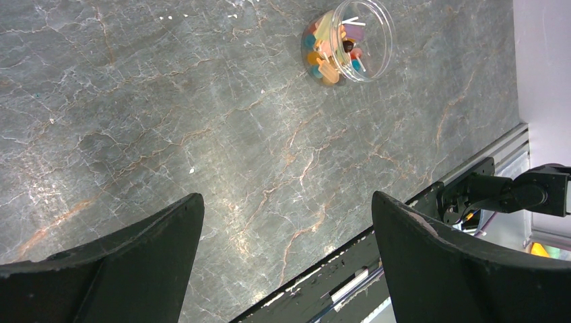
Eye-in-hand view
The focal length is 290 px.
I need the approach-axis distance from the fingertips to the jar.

7.4 inches

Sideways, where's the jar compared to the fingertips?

right by 2.0 inches

